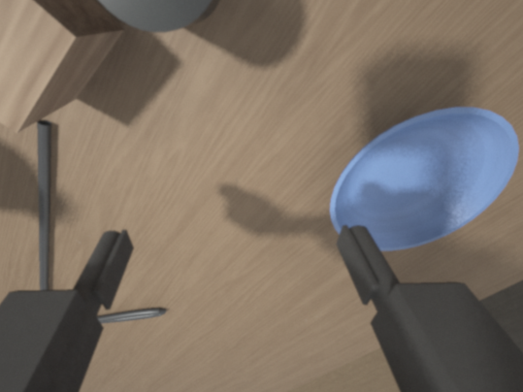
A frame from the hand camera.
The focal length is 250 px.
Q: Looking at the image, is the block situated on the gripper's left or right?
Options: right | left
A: left
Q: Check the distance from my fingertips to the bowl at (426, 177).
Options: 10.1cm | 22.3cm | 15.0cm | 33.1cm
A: 15.0cm
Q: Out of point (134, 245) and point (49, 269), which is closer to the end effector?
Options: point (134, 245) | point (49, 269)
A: point (134, 245)
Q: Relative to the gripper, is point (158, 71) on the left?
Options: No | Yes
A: Yes
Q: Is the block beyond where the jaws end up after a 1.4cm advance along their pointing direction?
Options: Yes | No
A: Yes
